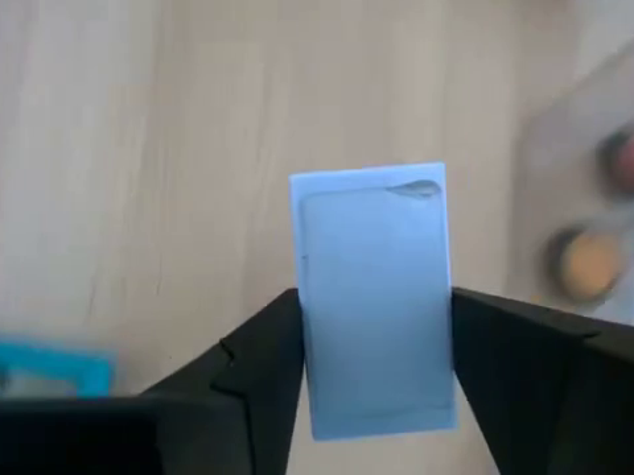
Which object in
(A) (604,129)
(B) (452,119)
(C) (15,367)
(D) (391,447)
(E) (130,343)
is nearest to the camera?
(C) (15,367)

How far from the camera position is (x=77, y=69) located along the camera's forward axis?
7.20 inches

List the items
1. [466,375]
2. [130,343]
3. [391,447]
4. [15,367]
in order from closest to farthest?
1. [466,375]
2. [15,367]
3. [130,343]
4. [391,447]

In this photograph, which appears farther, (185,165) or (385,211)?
(185,165)

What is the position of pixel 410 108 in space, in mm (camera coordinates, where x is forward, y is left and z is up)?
(222, -49, 67)

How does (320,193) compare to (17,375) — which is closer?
(320,193)

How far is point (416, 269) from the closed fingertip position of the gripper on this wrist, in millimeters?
20

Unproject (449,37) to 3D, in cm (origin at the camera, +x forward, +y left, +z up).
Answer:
(23.4, -7.4, 11.2)

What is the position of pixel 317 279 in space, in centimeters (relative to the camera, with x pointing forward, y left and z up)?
(9.3, 0.0, -0.9)

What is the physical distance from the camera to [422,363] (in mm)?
95

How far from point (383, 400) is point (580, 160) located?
8.87 inches

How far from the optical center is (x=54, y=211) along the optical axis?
174 millimetres

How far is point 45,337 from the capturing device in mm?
168

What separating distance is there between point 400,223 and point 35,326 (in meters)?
0.150

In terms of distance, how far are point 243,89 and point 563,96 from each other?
0.627ft

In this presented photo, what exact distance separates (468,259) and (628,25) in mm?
209

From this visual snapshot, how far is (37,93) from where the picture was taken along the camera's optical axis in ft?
0.583

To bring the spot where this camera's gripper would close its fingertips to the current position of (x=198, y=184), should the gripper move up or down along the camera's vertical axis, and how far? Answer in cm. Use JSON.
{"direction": "up", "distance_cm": 4.1}

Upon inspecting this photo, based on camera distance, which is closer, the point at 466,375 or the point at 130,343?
the point at 466,375

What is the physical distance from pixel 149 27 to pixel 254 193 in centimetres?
8.7

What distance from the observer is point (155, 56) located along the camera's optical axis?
0.192 m

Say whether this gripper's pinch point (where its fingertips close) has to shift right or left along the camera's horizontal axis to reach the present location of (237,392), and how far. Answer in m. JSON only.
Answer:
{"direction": "left", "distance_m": 0.027}

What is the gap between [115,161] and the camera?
0.182 m

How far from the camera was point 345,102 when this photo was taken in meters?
0.213

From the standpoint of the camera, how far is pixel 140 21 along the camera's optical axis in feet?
0.630

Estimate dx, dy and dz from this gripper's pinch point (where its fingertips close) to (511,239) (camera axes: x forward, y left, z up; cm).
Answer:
(12.0, -9.0, 1.7)

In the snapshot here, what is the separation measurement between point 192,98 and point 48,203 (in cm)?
7.3
